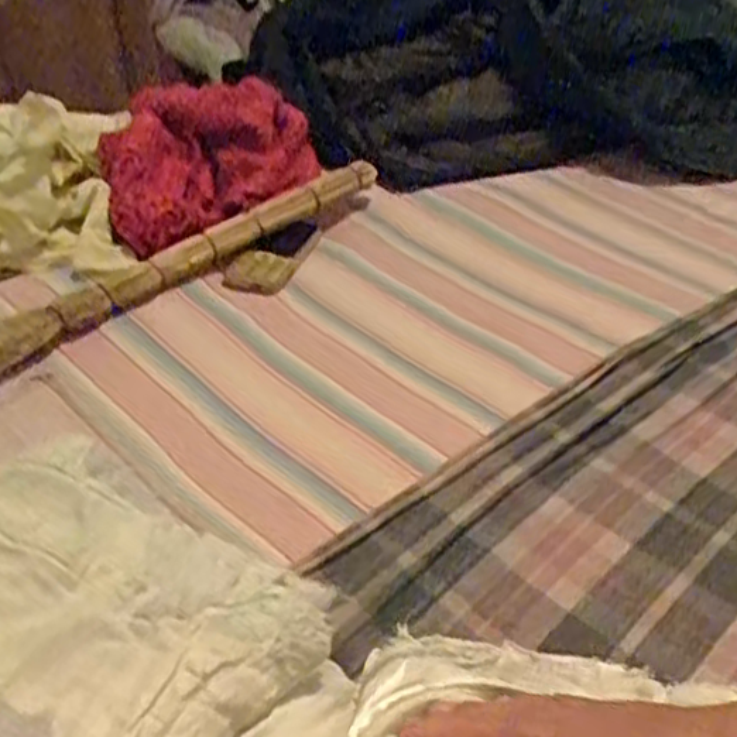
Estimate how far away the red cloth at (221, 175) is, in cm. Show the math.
Edges: (108, 215), (307, 120)
Physical size ≈ 23.2 cm
Size in pixels = √((307 − 108)² + (215 − 120)²) = 221 px
Focal length ≈ 900 px
Depth = focal length × physical size ÷ size in pixels = 900 × 23.2 ÷ 221 = 94.5 cm
